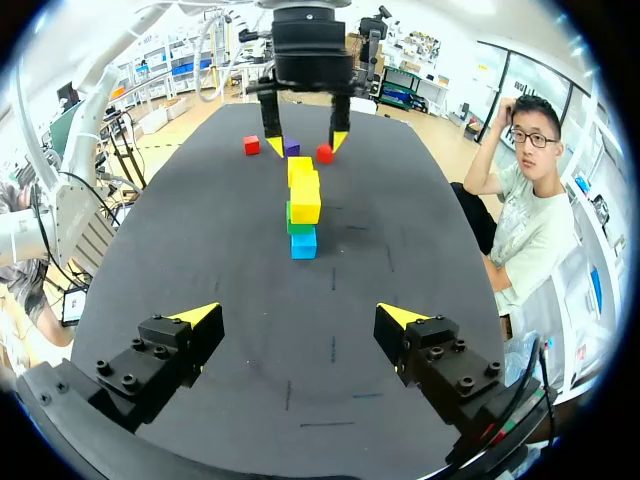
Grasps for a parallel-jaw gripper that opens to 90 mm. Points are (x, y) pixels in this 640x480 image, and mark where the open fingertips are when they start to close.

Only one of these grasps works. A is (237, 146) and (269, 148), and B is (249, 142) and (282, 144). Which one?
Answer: A

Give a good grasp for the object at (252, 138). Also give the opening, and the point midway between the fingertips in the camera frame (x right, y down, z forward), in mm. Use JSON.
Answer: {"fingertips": [[240, 150], [263, 146]], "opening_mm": 52, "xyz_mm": [-120, -184, 422]}

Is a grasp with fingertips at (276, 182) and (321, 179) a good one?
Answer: Yes

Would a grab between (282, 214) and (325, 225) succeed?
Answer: Yes

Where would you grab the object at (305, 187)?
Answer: [[280, 197], [324, 198]]

